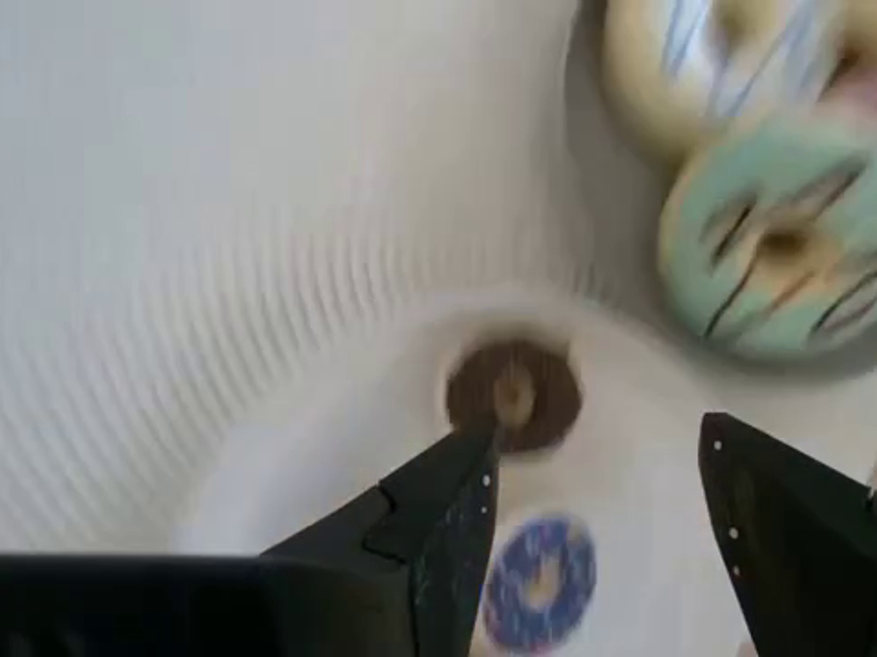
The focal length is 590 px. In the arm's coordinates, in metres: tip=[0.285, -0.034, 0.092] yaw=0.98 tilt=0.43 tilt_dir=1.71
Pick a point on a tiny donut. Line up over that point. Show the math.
Tiny donut: pixel (711, 61)
Going straight down, the gripper lands at: (470, 373)
Offset right in the picture ≈ 0.074 m
Offset up in the picture ≈ 0.100 m
Picture right, in the arm's axes = (cos(yaw), sin(yaw)) = (cos(0.98), sin(0.98)) = (0.557, 0.830)
Picture up, in the arm's axes = (-sin(yaw), cos(yaw)) = (-0.830, 0.557)
Move = offset right * picture right + offset up * picture up = 0.074 * (0.557, 0.830) + 0.100 * (-0.830, 0.557) = (-0.042, 0.117) m
Goal = tip + move = (0.285, -0.034) + (-0.042, 0.117) = (0.243, 0.083) m
Length of the move = sqrt((-0.042)^2 + 0.117^2) = 0.124 m
Lined up already (within 0.02 m)? 0.124 >= 0.02, so no
